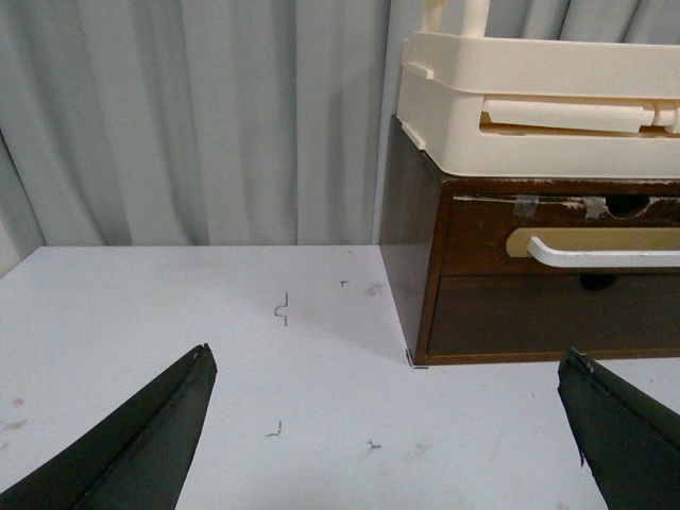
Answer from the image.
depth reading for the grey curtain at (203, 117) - 22.7 inches
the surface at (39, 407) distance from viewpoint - 16.1 inches
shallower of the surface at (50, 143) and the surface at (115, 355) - The surface at (115, 355)
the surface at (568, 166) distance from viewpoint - 14.2 inches
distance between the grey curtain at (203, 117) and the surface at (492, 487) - 21.4 inches
